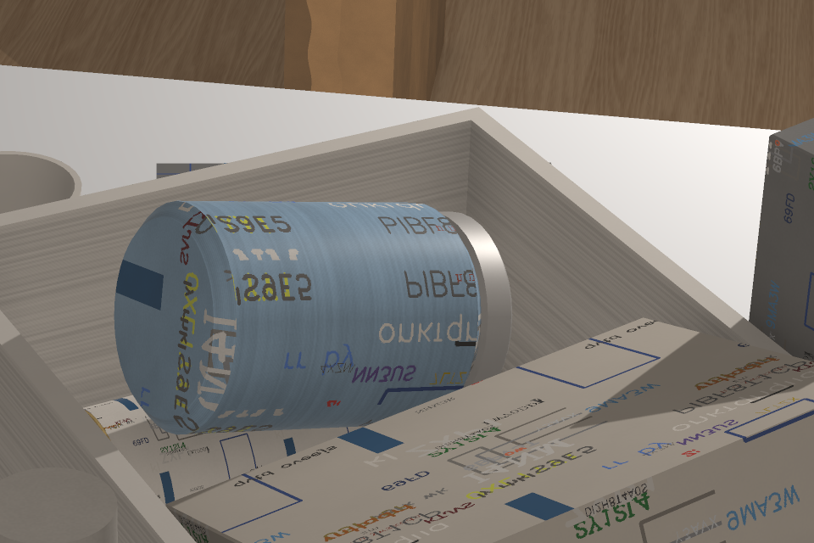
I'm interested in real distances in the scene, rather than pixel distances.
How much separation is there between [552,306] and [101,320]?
0.617 feet

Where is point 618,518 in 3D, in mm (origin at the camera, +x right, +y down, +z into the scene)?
(68, 79, 922)

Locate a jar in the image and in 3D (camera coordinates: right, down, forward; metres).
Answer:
(305,312), at (-0.037, 0.015, 1.041)

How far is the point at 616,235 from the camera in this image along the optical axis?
3.759ft

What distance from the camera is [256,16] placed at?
329.8cm

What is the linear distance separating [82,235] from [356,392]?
15.6 cm

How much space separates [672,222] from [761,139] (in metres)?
0.11

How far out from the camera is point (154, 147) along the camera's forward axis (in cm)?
145.8

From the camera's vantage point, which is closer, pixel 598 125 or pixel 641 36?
pixel 598 125

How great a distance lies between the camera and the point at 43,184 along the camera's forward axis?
4.177 ft

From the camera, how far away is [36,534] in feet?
2.05

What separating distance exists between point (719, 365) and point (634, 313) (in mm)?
129

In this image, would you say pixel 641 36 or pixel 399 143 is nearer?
pixel 399 143

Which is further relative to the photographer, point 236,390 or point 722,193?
point 722,193

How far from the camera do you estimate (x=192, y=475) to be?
110.7cm

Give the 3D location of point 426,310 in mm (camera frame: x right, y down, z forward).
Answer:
(7, 14, 1071)

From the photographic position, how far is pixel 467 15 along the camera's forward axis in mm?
3321

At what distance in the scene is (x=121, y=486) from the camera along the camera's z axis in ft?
3.21
